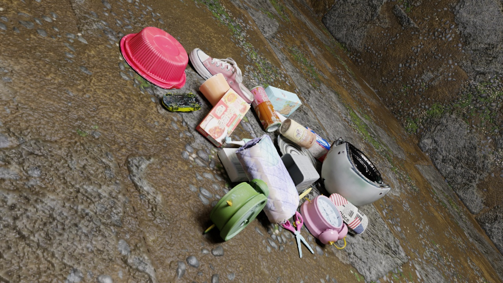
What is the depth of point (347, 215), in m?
1.023
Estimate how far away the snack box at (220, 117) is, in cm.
92.2
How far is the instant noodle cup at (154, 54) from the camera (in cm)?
92.8
